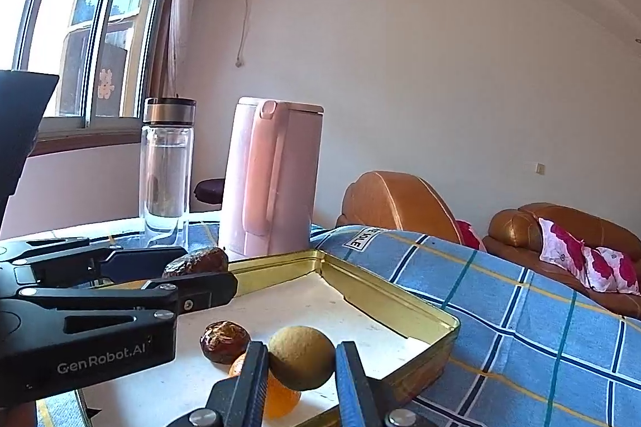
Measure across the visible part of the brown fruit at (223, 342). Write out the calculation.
Physical size: about 3.7 cm
Edges: (213, 363), (234, 322)
Size in pixels = sqrt((234 - 213)^2 + (363 - 322)^2) = 46 px
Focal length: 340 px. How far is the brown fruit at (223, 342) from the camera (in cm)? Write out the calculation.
Depth = focal length * physical size / size in pixels = 340 * 3.7 / 46 = 27.3 cm
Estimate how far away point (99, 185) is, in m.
1.484
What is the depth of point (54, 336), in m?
0.084
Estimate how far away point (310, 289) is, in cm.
38.7
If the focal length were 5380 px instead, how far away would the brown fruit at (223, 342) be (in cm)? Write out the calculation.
Depth = focal length * physical size / size in pixels = 5380 * 3.7 / 46 = 432.7 cm
